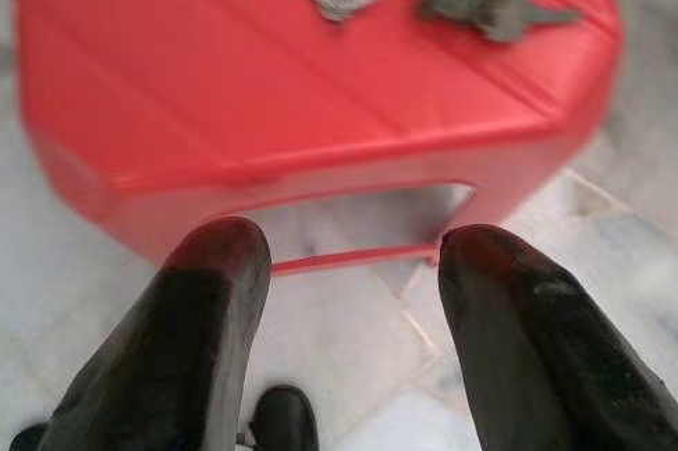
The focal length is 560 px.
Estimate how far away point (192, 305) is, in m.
0.07
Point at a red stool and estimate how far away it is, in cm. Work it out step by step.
Location: (195, 95)
Edge pixels: (21, 68), (614, 68)
Size in the image = 614 − 21 = 593 px
True size ≈ 25.8 cm
Depth = focal length × true size / size in the image = 560 × 25.8 / 593 = 24.4 cm
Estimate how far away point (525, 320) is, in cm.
6.8
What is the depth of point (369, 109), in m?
0.24
